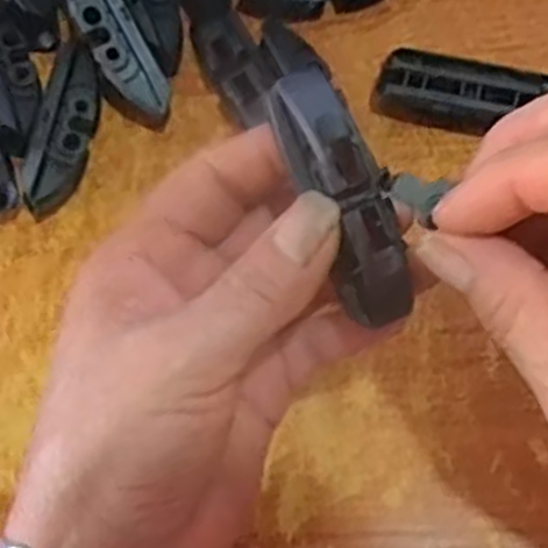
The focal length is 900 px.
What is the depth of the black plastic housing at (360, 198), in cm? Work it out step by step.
Edges: (297, 72), (395, 322)
Real size ~ 7.5 cm
Size in pixels = sqrt((395 - 297)**2 + (322 - 72)**2) = 269 px
Depth = focal length * real size / size in pixels = 900 * 7.5 / 269 = 25.1 cm
